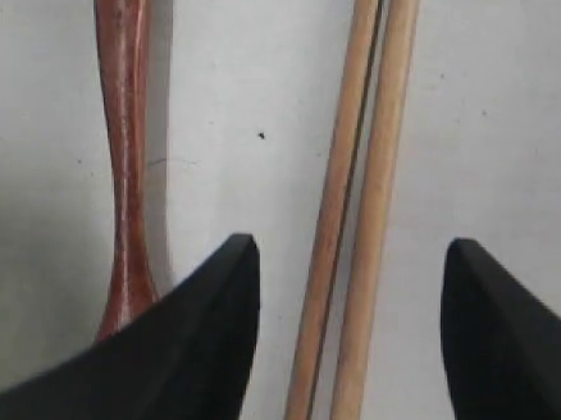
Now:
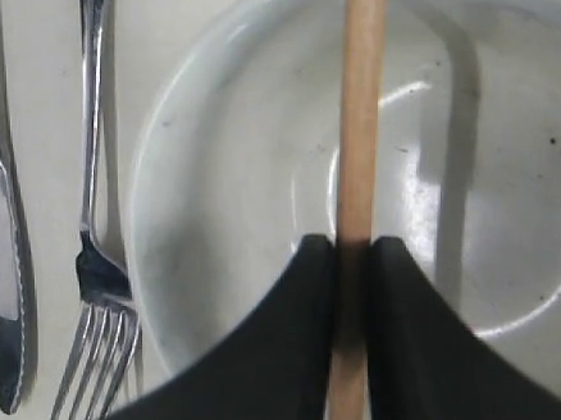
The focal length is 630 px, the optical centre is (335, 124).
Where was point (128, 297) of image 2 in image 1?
out of view
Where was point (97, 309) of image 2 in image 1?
out of view
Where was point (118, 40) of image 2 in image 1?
out of view
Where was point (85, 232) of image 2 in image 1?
out of view
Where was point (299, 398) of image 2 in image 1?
on the gripper
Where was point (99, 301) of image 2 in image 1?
out of view
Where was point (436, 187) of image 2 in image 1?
out of view
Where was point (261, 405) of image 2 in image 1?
on the gripper
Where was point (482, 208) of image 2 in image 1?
out of view
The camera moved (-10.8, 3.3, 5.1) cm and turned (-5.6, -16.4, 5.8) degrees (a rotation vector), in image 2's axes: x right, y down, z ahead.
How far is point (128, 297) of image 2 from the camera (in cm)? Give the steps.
In image 1: out of view, so can't triangulate
Depth: about 21.8 cm
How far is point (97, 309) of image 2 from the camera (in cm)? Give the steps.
In image 1: out of view, so can't triangulate
Depth: about 22.7 cm
